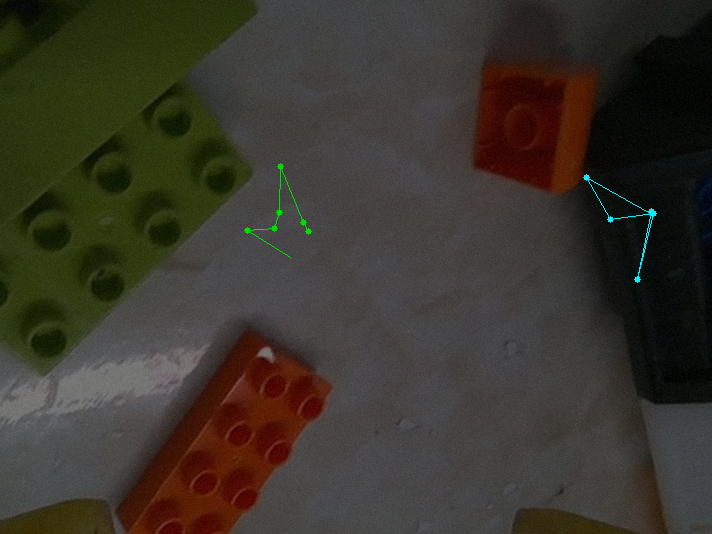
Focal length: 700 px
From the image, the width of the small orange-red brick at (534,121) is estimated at 0.033 meters.
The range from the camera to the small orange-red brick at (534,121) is 0.195 meters.
